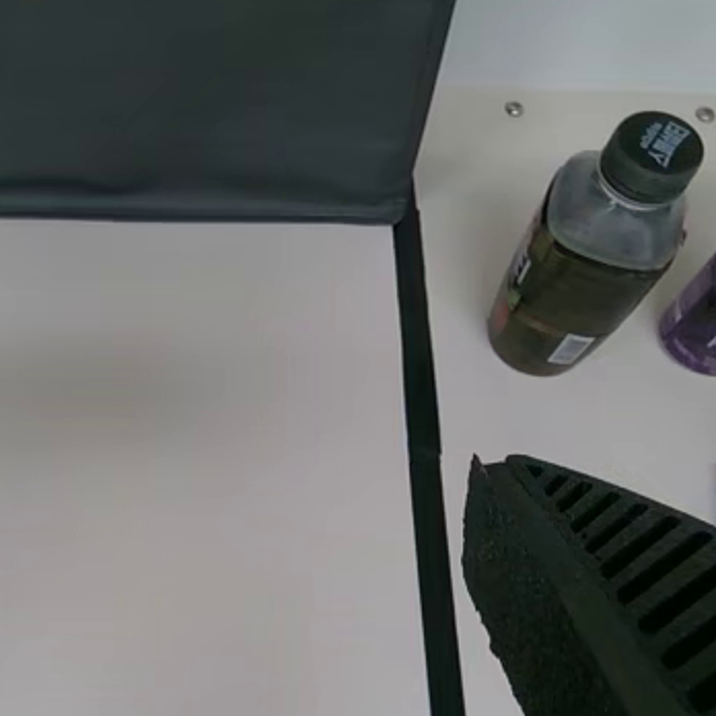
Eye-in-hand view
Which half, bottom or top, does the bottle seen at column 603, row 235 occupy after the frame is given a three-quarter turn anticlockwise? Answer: Bottom
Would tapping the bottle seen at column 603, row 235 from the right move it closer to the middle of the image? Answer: Yes
